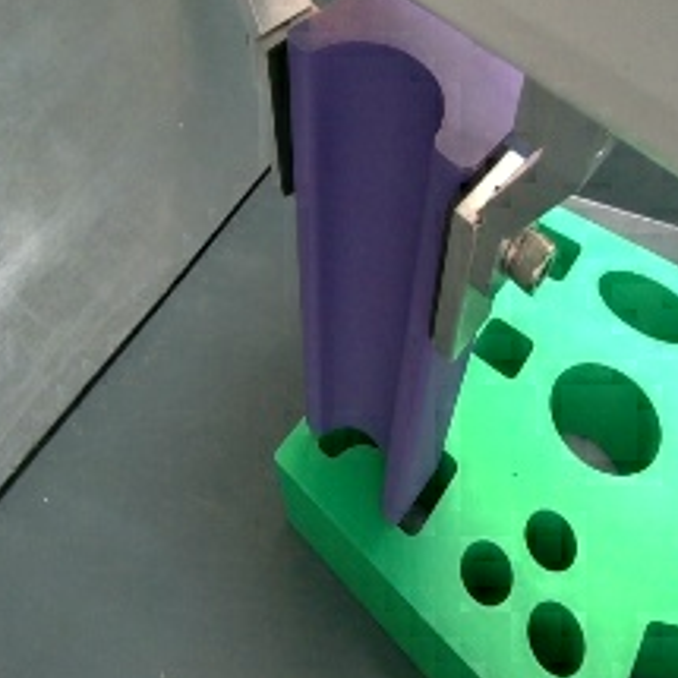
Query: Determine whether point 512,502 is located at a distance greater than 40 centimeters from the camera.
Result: No.
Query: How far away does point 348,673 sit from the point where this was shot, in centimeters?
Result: Roughly 23.8 centimeters.
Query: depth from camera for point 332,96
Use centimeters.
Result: Depth: 14.4 centimeters.
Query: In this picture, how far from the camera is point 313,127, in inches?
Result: Maybe 5.9 inches.
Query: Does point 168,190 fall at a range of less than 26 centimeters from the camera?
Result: No.
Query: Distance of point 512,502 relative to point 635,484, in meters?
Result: Just about 0.058 meters.
